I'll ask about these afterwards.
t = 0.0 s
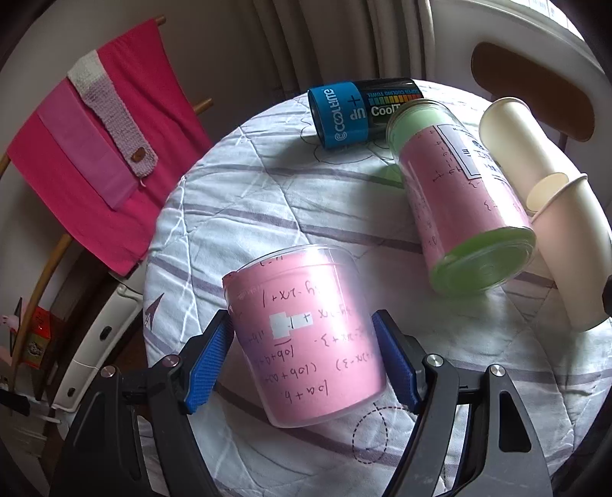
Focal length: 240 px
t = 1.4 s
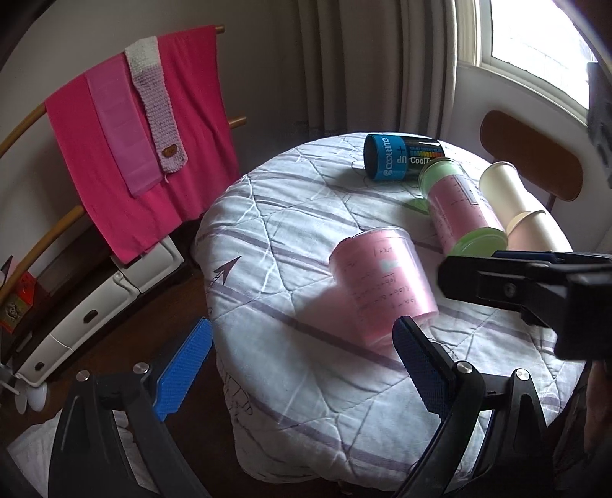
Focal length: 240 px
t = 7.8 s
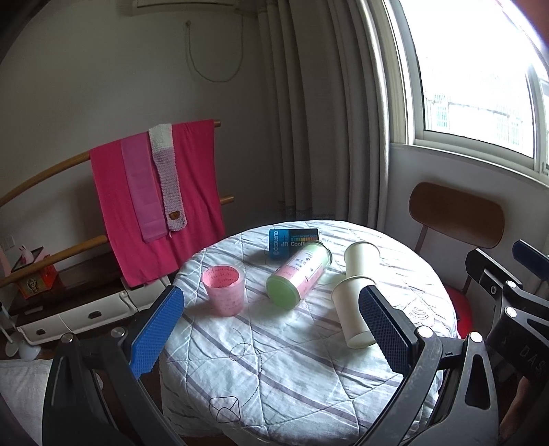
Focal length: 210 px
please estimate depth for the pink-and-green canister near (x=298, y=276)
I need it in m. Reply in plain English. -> Somewhere near 0.319 m.
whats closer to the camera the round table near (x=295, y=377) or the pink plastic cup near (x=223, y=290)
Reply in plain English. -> The nearer one is the round table.
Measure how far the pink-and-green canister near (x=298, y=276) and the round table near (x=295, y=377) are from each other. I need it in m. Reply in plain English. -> Just about 0.154 m.
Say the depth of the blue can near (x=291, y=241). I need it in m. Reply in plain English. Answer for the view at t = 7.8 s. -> It's roughly 0.438 m from the lens.
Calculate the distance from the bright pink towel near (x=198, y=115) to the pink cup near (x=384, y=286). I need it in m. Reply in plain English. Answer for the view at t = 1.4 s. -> About 0.945 m, straight-line.
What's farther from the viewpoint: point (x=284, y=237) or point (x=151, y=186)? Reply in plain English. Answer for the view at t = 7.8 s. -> Farther: point (x=151, y=186)
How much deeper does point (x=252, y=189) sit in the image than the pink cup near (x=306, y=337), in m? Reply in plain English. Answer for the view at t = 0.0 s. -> Point (x=252, y=189) is 0.136 m farther back.
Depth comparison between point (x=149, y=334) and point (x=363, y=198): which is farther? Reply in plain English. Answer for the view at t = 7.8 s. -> The farther one is point (x=363, y=198).
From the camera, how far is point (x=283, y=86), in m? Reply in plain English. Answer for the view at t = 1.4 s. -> Roughly 1.150 m from the viewpoint.
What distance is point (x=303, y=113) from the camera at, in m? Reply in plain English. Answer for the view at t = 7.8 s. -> Roughly 1.114 m.
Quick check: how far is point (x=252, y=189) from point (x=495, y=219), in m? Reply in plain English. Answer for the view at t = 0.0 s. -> Roughly 0.195 m.
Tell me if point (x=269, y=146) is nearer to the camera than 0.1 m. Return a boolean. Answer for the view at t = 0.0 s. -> false
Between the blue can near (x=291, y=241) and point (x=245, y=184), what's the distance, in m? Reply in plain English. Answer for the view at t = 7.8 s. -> Roughly 1.171 m in a straight line.
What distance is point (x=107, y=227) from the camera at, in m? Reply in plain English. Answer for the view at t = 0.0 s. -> 0.675 m, roughly.
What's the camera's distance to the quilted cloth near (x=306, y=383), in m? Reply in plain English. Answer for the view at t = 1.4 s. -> Estimated at 0.146 m.
